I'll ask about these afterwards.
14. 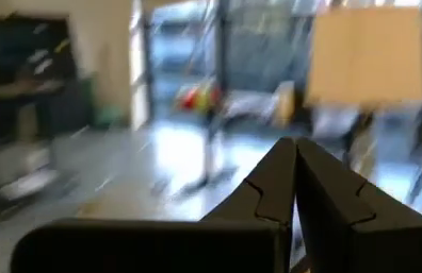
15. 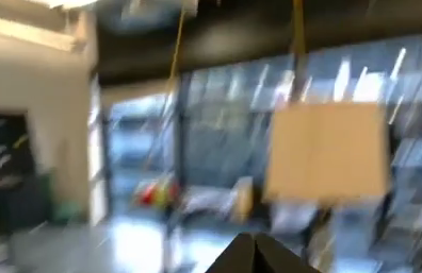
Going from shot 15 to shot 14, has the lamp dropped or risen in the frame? risen
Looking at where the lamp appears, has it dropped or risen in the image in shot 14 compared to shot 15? risen
